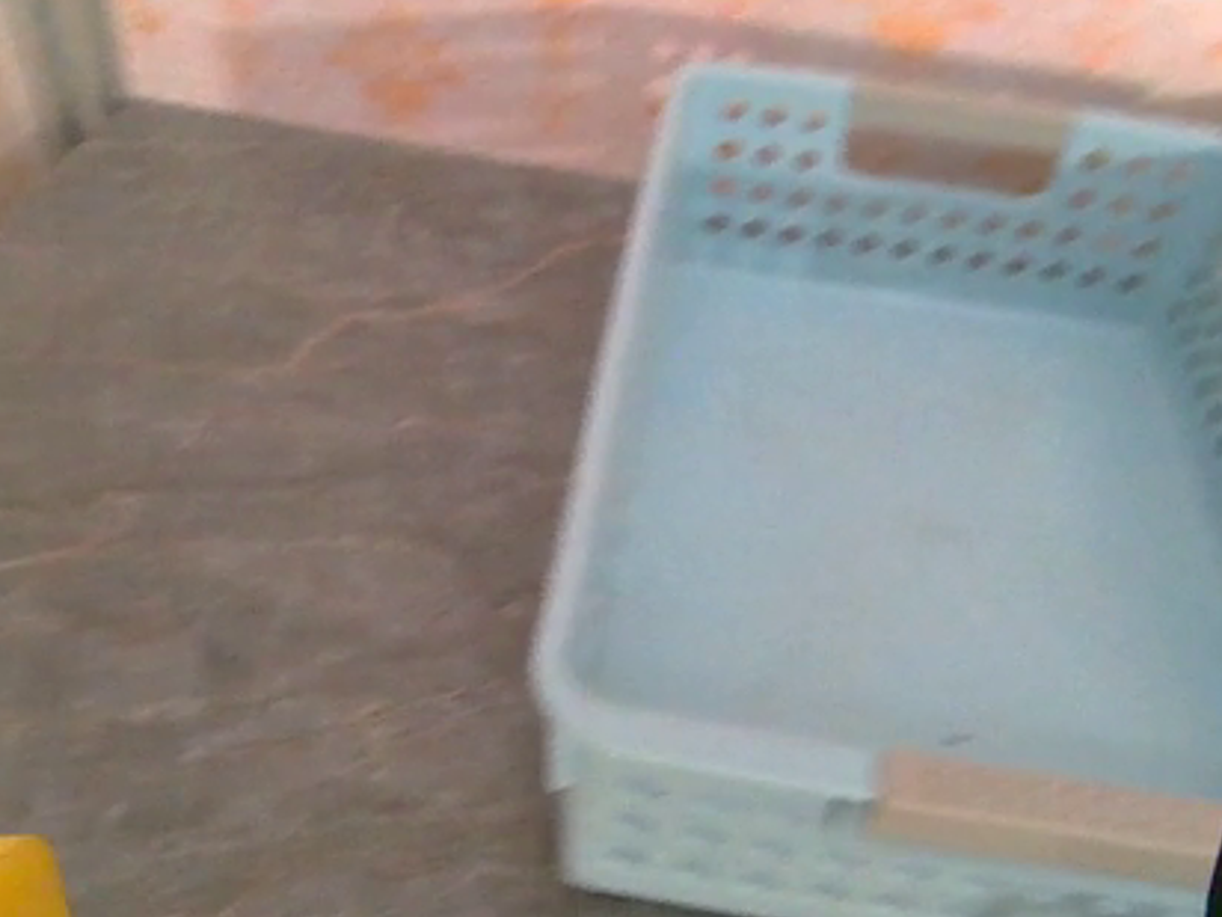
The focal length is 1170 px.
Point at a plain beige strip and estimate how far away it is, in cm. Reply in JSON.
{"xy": [941, 802], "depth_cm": 20.5}
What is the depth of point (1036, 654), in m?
0.335
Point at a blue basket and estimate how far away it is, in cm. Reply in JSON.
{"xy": [1012, 532], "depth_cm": 37.0}
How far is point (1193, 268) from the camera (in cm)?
42.6
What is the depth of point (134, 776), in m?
0.288
